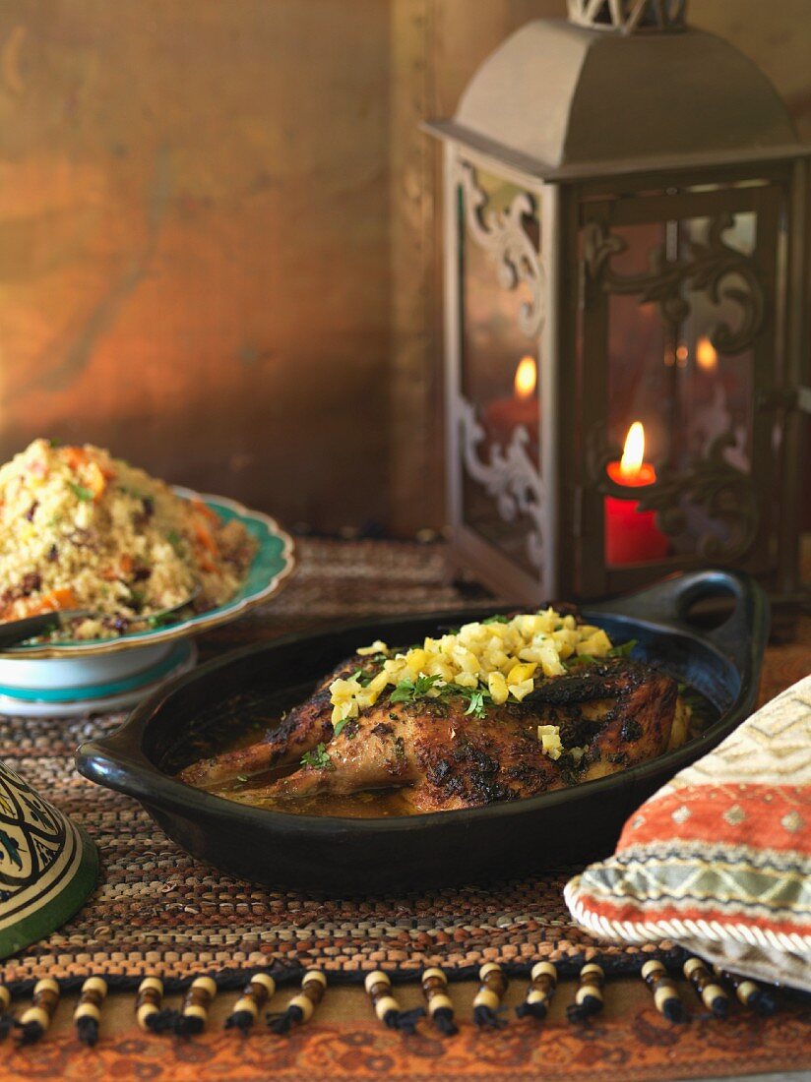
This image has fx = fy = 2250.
(1) who is bigger, the lantern glass panel at (x=497, y=361) or the black ceramic oval dish? Return JSON.
Solution: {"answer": "black ceramic oval dish"}
(2) How long is the lit candle inside lantern at (x=626, y=512)? Give it in m. A rough figure will do. Return JSON.
Solution: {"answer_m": 0.1}
(3) How far away does the lit candle inside lantern at (x=626, y=512) sit from the point where this was shot? Give it in m. A rough figure will do. Return JSON.
Solution: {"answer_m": 1.6}
